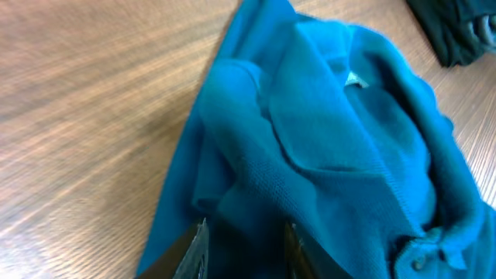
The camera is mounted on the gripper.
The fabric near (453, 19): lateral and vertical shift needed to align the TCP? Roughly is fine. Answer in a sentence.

Move 297mm to the right and 70mm up to align with the fabric near (453, 19).

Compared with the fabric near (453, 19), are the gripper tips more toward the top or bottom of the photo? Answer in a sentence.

The gripper tips are nearer the bottom of the photo than the fabric near (453, 19).

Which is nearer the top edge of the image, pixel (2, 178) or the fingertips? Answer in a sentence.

Pixel (2, 178) is closer to the top edge than the fingertips.

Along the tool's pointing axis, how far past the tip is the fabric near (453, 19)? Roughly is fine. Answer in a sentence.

I'd say 330mm.

